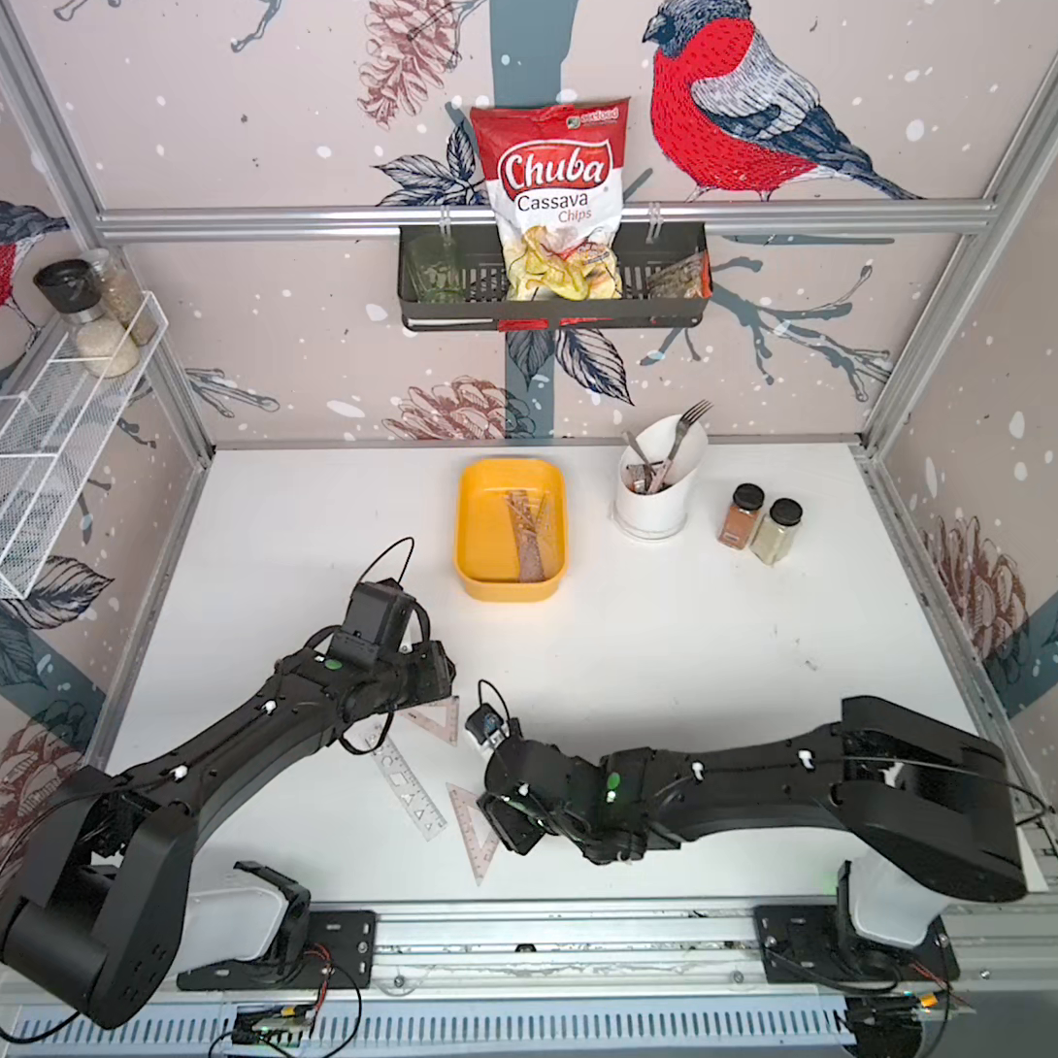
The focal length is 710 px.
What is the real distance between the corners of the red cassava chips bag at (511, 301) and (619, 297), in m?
0.139
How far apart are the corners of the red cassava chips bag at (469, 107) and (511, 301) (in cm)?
22.1
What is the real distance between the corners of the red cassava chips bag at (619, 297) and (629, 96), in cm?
22.3
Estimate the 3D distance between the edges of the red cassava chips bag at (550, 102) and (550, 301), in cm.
21.9
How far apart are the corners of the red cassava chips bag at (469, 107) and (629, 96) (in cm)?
18.4
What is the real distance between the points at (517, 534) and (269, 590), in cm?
38.2
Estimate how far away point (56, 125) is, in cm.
84.6
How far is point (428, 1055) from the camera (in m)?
0.691
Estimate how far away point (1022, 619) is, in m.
0.929
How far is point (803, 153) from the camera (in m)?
0.920
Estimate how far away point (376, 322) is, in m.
1.103
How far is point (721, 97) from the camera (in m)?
0.868
